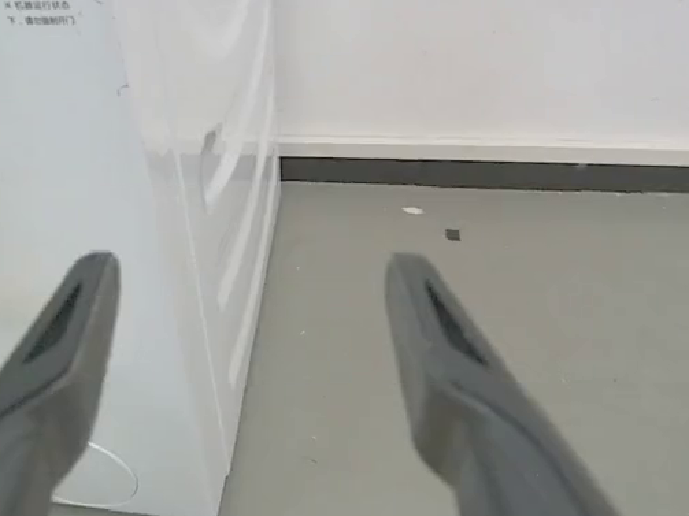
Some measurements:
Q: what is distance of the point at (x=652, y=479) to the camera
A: around 62.7cm
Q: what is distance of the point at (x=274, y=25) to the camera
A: around 79.2cm
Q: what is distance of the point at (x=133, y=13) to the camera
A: around 28.2cm
